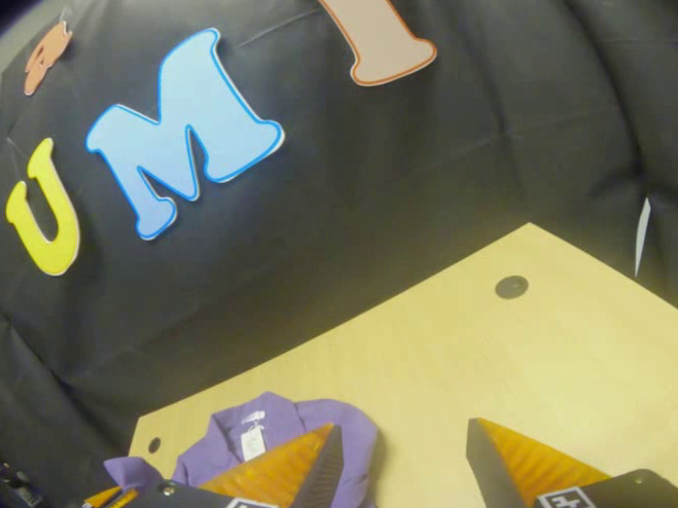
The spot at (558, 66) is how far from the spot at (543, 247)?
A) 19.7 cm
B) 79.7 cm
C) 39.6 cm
C)
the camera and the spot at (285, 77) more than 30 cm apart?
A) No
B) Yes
B)
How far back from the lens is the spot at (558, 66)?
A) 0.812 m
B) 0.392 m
B)
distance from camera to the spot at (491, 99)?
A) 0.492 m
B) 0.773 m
A)
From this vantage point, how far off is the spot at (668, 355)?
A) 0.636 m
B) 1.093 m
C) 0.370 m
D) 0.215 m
D)
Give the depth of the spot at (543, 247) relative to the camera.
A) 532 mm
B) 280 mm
A)
